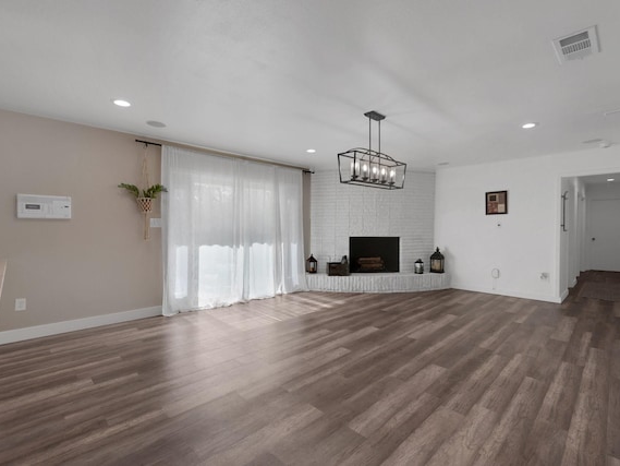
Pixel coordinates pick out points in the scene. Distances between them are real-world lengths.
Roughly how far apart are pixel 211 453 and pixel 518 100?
3850mm

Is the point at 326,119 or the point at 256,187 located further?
the point at 256,187

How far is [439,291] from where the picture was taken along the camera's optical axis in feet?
20.1

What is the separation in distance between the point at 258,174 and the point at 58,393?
13.1 feet

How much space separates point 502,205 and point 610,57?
151 inches

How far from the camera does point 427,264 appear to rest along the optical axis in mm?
6681

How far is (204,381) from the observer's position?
259cm

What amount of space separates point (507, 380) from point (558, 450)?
0.83 m

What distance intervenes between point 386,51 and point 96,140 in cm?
365

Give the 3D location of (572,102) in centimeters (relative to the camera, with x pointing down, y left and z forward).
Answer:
(-128, -257, 307)

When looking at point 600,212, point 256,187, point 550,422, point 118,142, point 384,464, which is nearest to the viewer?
point 384,464

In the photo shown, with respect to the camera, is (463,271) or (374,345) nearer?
(374,345)

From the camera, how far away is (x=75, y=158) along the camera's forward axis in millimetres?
3779

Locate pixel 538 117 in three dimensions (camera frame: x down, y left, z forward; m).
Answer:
(-1.29, -2.56, 3.50)

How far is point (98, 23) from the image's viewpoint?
1.96 metres

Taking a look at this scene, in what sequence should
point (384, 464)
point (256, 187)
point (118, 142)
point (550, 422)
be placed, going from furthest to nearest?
point (256, 187)
point (118, 142)
point (550, 422)
point (384, 464)

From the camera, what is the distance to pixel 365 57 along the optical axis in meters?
2.30

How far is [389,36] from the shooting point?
6.74 ft

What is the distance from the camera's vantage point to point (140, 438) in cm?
190

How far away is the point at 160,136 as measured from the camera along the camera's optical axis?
432cm

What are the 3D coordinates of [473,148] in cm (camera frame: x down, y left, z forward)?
(-132, -257, 491)

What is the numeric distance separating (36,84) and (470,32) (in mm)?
3569

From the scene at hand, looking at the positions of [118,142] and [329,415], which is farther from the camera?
[118,142]
